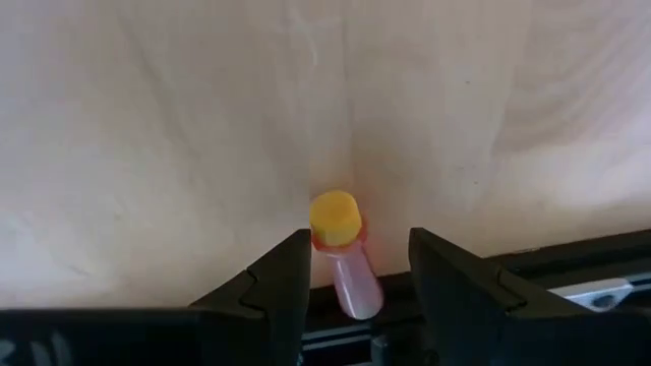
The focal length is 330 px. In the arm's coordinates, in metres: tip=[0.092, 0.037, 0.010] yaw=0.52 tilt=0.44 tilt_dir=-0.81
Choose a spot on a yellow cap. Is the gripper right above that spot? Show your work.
Yellow cap: at (336, 217)
Where the gripper would land: (356, 231)
Offset right in the picture ~ -0.007 m
Offset up in the picture ~ 0.006 m
Picture right, in the arm's axes = (cos(yaw), sin(yaw)) = (cos(0.52), sin(0.52)) = (0.868, 0.497)
Picture up, in the arm's axes = (-sin(yaw), cos(yaw)) = (-0.497, 0.868)
Move = offset right * picture right + offset up * picture up = -0.007 * (0.868, 0.497) + 0.006 * (-0.497, 0.868) = (-0.009, 0.002) m
New position = tip + move = (0.092, 0.037) + (-0.009, 0.002) = (0.083, 0.039) m
Distance to move = sqrt((-0.009)**2 + 0.002**2) = 0.009 m
Lined up (within 0.02 m)? 0.009 < 0.02, so yes
